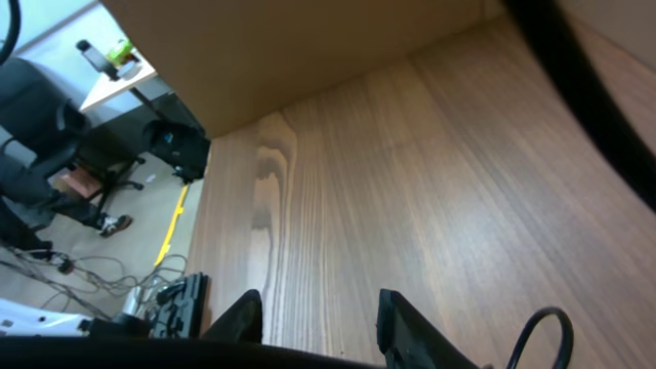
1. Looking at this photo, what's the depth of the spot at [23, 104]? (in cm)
It's about 209.5 cm away.
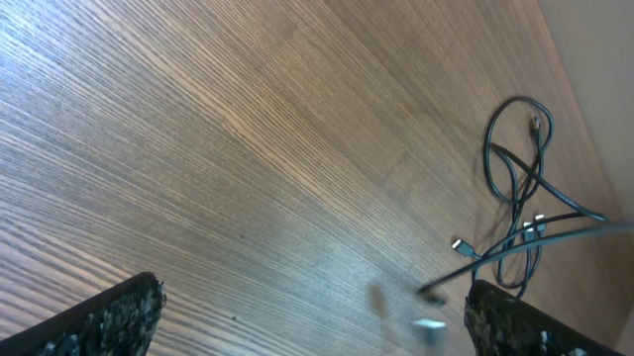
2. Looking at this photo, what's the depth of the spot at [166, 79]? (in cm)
It's about 21.6 cm away.
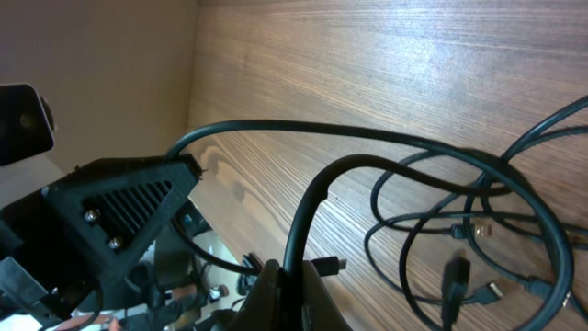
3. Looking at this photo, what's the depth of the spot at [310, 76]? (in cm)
It's about 45.1 cm away.
